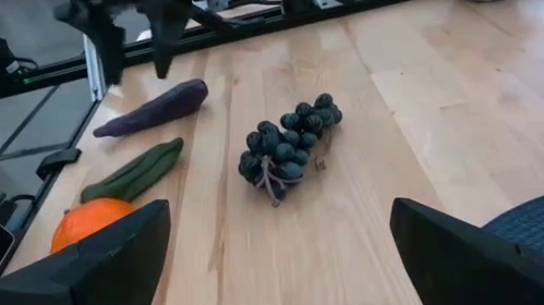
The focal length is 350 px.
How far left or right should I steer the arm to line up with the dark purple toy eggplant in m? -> 0.103 to the left
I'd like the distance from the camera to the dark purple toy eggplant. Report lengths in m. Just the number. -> 0.472
